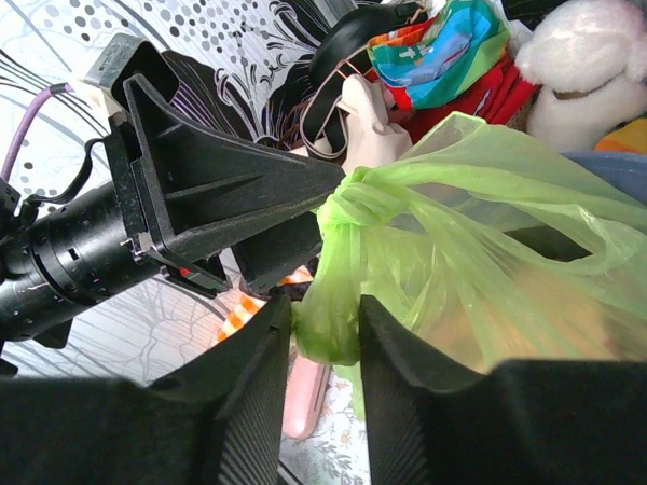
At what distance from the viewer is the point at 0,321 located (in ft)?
0.700

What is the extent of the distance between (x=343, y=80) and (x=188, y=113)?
0.258 m

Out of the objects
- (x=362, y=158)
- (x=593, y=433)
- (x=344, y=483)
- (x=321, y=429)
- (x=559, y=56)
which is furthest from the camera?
(x=362, y=158)

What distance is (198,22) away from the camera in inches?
26.29

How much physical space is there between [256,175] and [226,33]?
24.32 inches

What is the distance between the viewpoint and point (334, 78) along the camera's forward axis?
2.193 ft

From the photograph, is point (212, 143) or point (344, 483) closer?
point (212, 143)

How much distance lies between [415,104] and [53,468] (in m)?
0.655

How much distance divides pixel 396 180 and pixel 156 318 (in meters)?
0.641

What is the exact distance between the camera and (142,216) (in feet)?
0.614

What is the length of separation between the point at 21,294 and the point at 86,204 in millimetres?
57

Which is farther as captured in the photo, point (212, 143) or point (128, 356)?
point (128, 356)

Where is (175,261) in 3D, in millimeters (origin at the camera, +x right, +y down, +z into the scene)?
(-67, 9, 190)

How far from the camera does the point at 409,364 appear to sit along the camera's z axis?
0.082 metres

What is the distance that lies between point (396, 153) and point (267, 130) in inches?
11.72

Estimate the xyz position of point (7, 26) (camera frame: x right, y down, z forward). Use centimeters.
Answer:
(-39.3, -26.9, 51.9)

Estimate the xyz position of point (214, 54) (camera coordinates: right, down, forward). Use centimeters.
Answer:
(-18.2, -31.2, 69.6)

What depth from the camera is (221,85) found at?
71.5cm

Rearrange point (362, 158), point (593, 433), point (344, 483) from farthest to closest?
point (362, 158) > point (344, 483) > point (593, 433)

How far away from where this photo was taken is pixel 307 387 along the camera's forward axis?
64.2 centimetres

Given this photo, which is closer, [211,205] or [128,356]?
[211,205]

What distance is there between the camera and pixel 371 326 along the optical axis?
0.362 feet

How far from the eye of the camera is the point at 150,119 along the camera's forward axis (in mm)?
190
